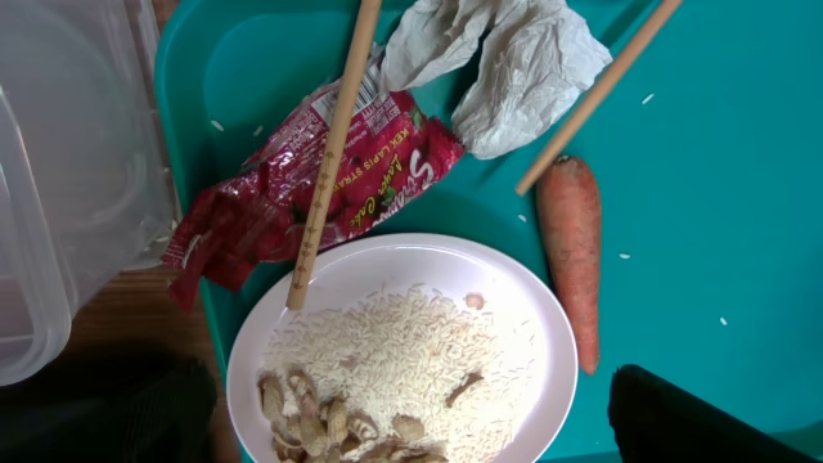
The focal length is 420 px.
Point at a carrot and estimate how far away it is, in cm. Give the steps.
Pixel: (570, 212)
Edges: (550, 270), (599, 260)
Span in the image = sqrt((599 - 550)^2 + (270 - 260)^2) = 50 px
Physical span: about 2.4 cm
Distance from the camera = focal length * physical span / span in the image = 420 * 2.4 / 50 = 20.2 cm
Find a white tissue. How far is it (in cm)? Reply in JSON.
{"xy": [544, 58], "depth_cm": 13.6}
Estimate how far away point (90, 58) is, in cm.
17.4
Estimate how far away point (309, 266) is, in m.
0.185
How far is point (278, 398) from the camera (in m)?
0.229
